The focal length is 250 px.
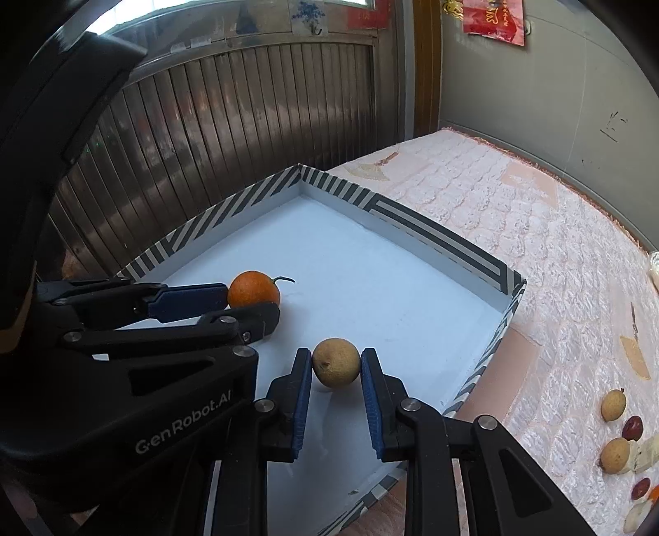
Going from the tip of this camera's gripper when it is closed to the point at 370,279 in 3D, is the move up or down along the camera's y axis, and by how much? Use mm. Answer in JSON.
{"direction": "up", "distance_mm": 46}

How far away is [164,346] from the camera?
0.06 meters

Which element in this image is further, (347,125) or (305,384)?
(347,125)

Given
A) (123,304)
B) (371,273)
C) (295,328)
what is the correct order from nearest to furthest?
(123,304) → (295,328) → (371,273)

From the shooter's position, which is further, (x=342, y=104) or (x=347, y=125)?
(x=347, y=125)

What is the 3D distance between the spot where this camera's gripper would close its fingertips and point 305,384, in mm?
34

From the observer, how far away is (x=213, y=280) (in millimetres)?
187

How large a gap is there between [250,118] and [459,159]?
1.073 ft

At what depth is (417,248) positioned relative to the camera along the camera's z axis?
0.592 ft

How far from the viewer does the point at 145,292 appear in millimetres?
106

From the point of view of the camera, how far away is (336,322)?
0.513ft

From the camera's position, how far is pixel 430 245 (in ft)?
0.56

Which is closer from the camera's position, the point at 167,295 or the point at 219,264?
the point at 167,295

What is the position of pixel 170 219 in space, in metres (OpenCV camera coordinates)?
(-0.236, -0.108, 0.311)

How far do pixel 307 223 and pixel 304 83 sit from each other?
0.31 m

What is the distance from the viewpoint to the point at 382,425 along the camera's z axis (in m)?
0.07

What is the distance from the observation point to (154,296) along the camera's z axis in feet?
0.36

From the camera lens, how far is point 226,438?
61 mm

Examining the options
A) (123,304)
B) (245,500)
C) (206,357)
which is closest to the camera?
(245,500)

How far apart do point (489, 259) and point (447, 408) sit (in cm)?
9.3

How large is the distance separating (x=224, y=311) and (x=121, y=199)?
0.971ft

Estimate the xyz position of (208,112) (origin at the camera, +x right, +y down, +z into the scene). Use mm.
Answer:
(-169, -249, 256)

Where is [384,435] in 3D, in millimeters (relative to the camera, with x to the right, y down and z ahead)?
(17, 43, 68)

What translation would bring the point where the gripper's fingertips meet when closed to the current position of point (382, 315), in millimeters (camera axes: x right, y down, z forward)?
(31, -22, 27)

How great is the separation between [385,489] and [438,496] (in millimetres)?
36

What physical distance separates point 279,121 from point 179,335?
402 mm

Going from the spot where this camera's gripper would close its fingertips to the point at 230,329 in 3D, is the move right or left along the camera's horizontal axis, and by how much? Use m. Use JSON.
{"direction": "left", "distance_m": 0.039}
